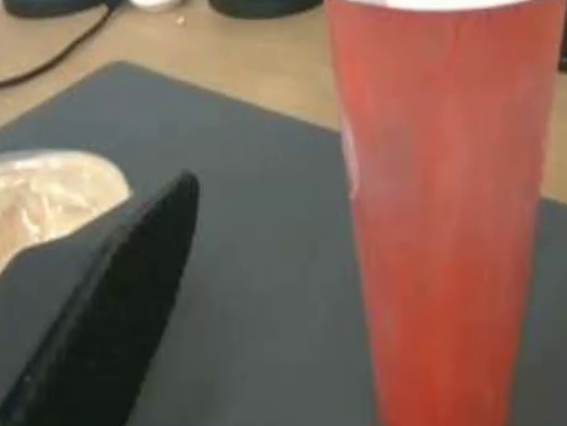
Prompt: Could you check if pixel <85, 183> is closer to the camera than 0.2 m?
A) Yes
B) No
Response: B) No

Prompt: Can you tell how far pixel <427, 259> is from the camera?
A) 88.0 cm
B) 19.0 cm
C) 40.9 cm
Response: B) 19.0 cm

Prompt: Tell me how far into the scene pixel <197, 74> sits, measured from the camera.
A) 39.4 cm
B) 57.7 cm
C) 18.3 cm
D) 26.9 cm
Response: B) 57.7 cm

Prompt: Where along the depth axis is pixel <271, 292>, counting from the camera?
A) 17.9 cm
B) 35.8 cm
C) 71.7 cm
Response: B) 35.8 cm

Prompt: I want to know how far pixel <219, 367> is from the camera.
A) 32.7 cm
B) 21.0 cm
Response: A) 32.7 cm

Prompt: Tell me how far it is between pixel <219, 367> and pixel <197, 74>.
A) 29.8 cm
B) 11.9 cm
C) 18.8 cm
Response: A) 29.8 cm

